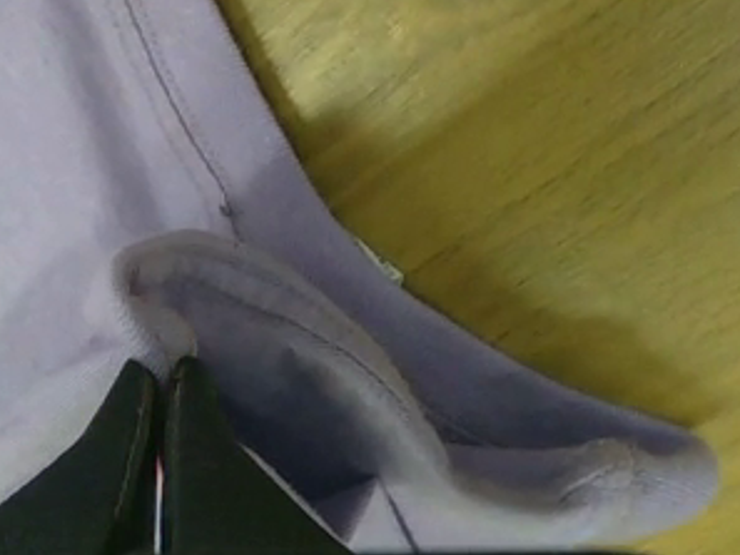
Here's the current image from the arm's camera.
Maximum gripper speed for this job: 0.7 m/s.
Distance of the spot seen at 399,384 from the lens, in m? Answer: 0.193
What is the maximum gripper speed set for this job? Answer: 0.7 m/s
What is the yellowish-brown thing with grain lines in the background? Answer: It is a wooden surface.
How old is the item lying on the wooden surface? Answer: Can't tell from the photo.
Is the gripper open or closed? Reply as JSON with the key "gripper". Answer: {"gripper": "closed"}
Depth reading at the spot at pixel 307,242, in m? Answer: 0.196
